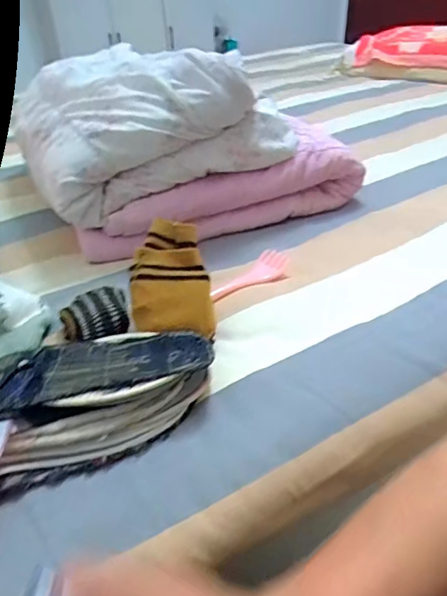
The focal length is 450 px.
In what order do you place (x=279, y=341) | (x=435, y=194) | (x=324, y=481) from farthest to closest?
(x=435, y=194), (x=279, y=341), (x=324, y=481)

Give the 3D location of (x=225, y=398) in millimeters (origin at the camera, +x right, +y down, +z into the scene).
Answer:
(2, 86, 384)

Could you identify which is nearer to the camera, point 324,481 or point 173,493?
point 173,493

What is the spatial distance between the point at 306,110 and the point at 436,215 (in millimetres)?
699

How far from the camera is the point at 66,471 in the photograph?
0.329 meters

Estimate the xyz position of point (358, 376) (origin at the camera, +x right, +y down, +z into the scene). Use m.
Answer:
(0.121, 0.071, 0.403)

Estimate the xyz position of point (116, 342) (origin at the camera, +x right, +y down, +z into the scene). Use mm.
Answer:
(-94, 39, 395)

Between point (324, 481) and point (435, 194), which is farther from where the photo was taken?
point (435, 194)

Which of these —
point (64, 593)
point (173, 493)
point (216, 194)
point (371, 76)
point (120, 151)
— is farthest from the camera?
point (371, 76)

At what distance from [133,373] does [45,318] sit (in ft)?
0.582

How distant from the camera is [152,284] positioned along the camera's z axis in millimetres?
416

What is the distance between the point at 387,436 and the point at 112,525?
0.757 feet

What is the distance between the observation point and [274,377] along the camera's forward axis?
40.1 cm

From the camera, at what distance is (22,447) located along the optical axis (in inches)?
12.98

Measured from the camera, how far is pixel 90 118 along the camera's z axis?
544 mm

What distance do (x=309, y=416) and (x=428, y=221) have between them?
0.412 metres

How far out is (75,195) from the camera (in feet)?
1.801

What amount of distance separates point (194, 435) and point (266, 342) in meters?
0.133

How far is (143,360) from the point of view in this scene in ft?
1.201

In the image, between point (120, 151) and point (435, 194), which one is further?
point (435, 194)

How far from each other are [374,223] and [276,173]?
0.499 feet

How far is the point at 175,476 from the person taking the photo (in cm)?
32.5

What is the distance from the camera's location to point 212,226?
2.007 feet
